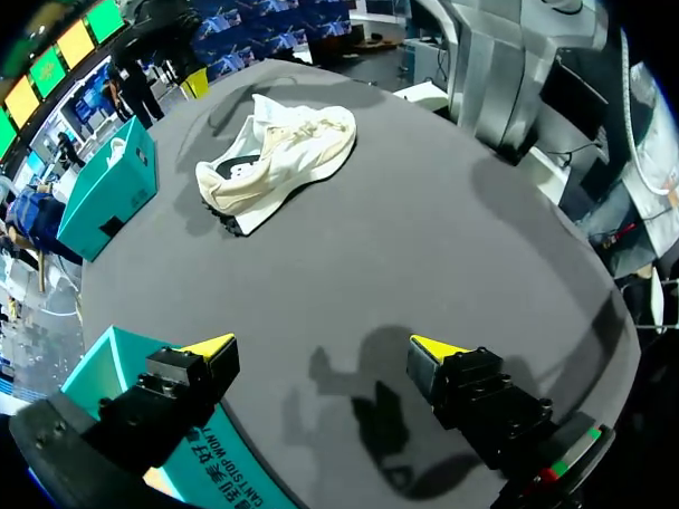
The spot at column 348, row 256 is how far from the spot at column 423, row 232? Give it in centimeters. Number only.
10.6
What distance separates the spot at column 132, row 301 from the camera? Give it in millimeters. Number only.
306
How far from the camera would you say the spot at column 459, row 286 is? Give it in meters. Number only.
0.264
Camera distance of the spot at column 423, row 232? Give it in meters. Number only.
0.302
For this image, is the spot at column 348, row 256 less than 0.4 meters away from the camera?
yes
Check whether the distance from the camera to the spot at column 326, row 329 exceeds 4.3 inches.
yes
